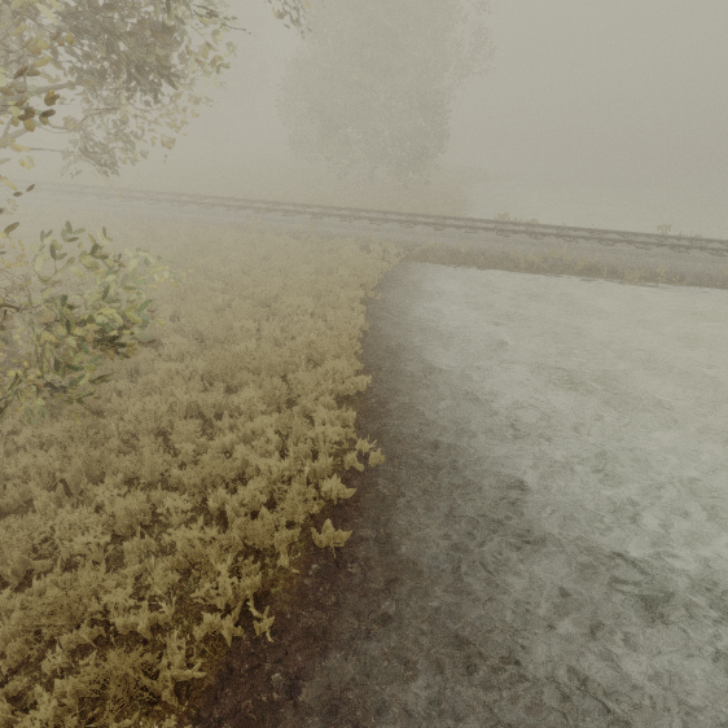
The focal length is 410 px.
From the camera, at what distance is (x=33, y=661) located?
4.56 metres

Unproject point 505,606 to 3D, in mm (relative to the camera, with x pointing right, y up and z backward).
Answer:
(1775, -3027, -5249)

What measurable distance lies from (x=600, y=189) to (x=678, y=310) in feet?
89.7

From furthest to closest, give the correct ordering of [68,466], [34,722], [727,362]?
1. [727,362]
2. [68,466]
3. [34,722]

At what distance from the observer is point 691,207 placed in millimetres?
31272

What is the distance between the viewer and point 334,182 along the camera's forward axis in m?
30.2

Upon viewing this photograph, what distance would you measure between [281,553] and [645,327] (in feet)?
42.3

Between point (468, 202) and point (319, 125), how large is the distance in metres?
10.8

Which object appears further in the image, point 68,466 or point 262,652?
point 68,466

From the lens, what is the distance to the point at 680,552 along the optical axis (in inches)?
239

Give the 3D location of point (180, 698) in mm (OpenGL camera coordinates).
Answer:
(-1849, -3368, -4323)

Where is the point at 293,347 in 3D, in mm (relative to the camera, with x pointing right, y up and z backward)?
(-1702, 412, -10018)

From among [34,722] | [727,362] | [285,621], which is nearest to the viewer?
[34,722]

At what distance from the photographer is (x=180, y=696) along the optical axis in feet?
14.2

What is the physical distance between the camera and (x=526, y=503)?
663 centimetres

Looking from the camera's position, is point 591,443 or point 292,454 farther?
point 591,443

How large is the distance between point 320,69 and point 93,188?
49.0 ft

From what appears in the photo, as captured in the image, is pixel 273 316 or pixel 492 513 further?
pixel 273 316

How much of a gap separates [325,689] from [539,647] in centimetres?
248

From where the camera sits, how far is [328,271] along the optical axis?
14146mm

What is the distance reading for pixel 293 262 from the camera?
1477cm

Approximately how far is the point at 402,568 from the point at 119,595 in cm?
335
